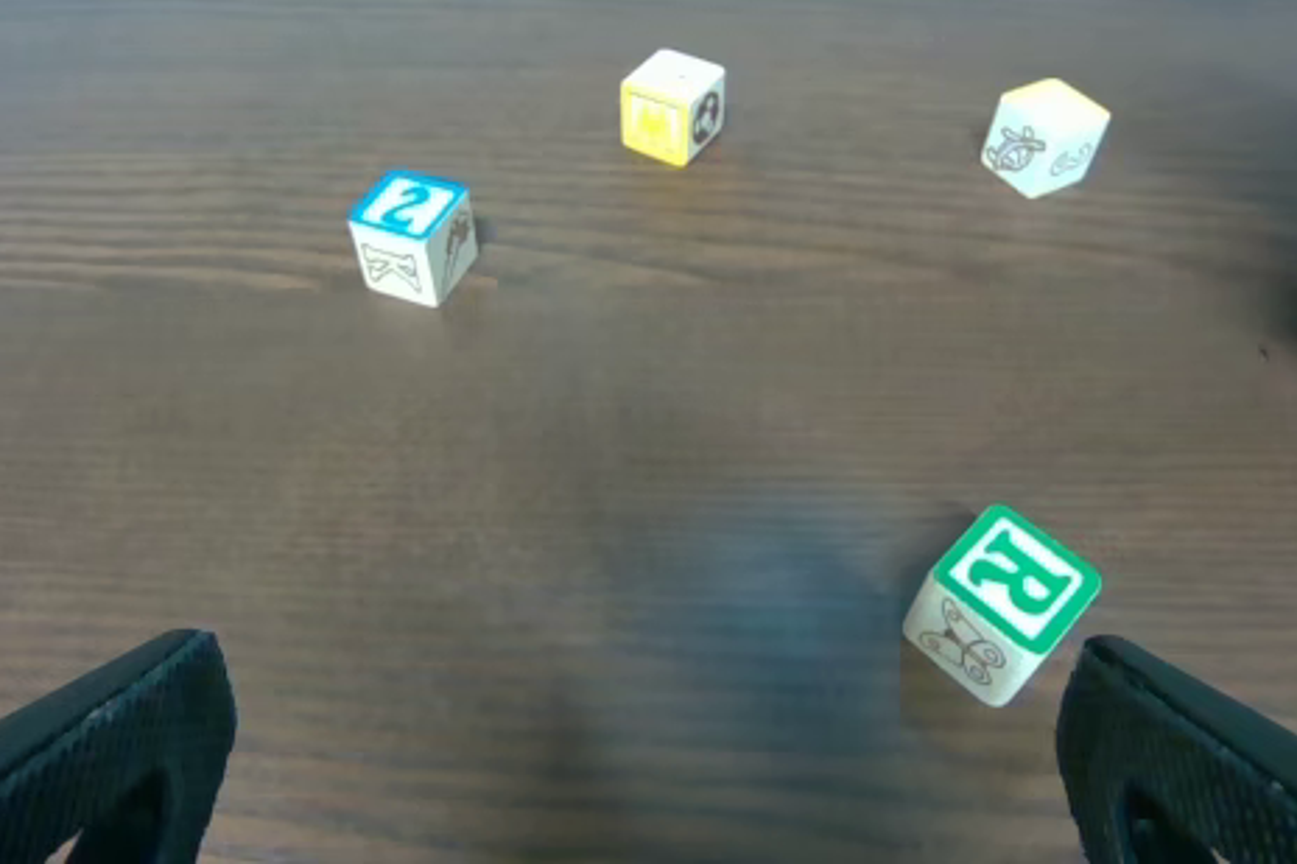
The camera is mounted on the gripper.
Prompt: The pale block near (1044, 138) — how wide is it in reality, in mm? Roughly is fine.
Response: about 41 millimetres

